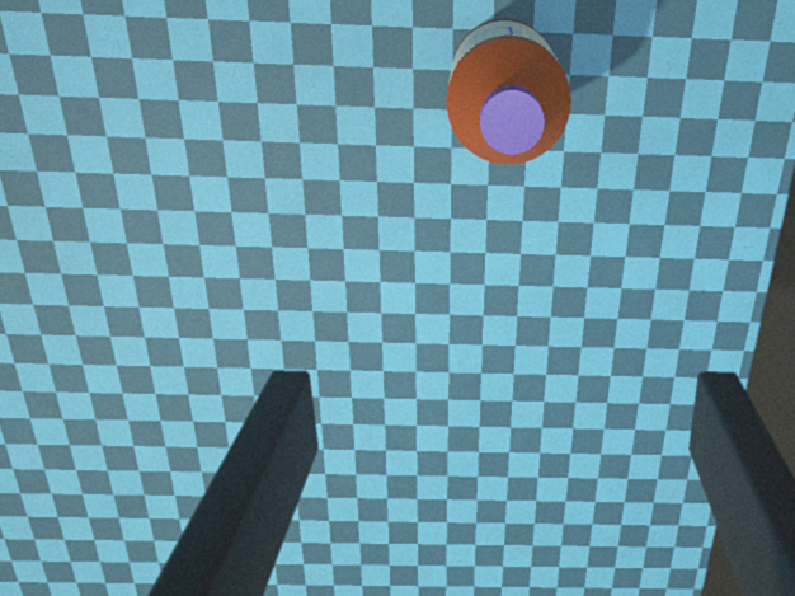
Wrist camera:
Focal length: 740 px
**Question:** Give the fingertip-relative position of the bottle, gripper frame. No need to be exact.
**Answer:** 1 mm right, 22 mm up and 228 mm forward

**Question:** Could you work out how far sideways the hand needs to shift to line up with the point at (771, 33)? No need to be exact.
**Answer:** 168 mm right

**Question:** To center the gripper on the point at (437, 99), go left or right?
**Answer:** left

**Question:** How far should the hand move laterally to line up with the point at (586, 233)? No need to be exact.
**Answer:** 58 mm right

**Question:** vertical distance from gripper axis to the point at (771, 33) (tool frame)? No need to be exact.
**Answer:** 35 mm up

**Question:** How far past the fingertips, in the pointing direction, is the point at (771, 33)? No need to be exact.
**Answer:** 372 mm

